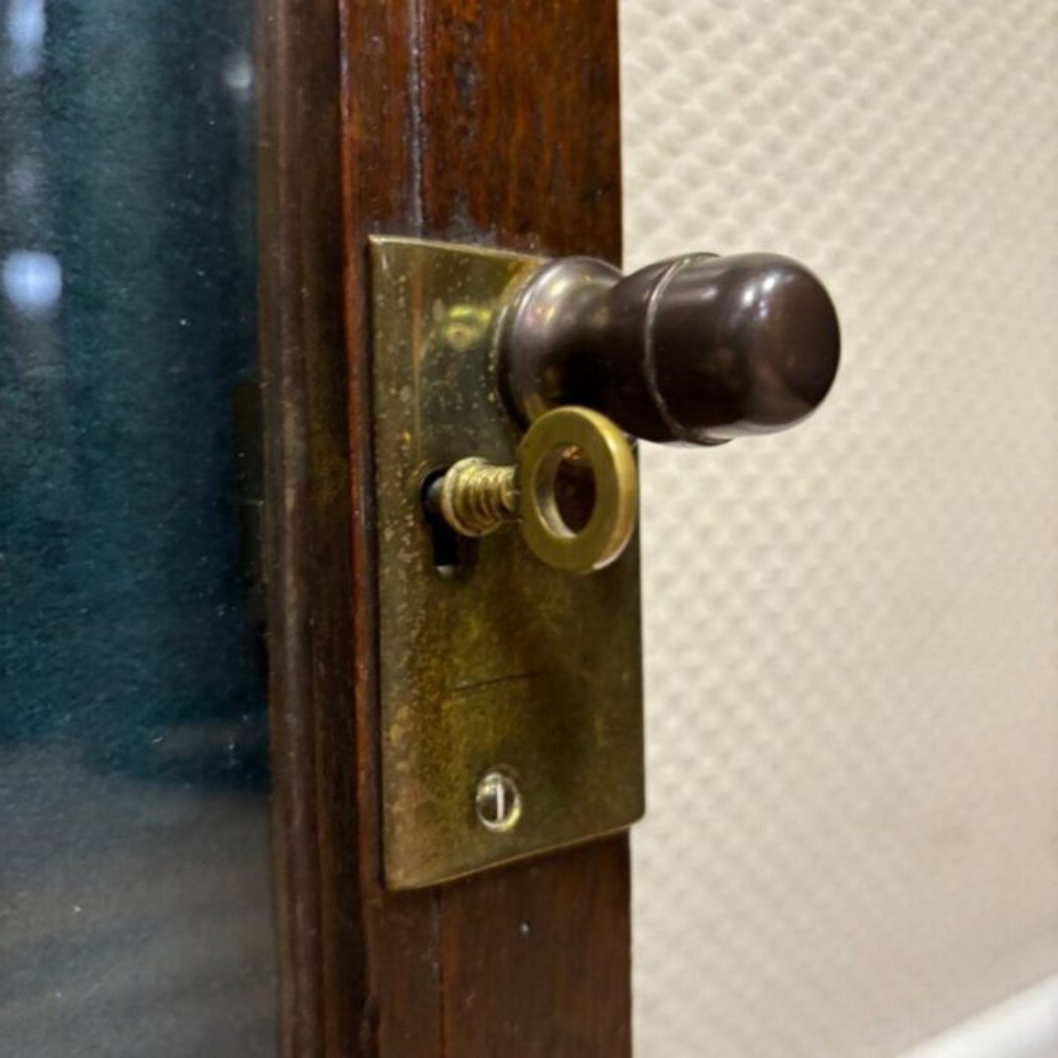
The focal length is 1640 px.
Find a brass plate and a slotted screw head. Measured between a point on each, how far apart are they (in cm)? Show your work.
Brass plate: pixel (485, 615), depth ≈ 26.4 cm
Slotted screw head: pixel (498, 801), depth ≈ 26.7 cm
Gap in the image plane ≈ 3.0 cm
Depth gap = 26.7 - 26.4 = 0.3 cm
Distance = √(gap in the image plane² + depth gap²) = √(3.0² + 0.3²) = 3.0 cm
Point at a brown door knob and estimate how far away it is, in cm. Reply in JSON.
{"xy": [674, 345], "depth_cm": 24.4}
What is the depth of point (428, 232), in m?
0.259
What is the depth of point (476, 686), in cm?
26.3
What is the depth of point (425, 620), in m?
0.257
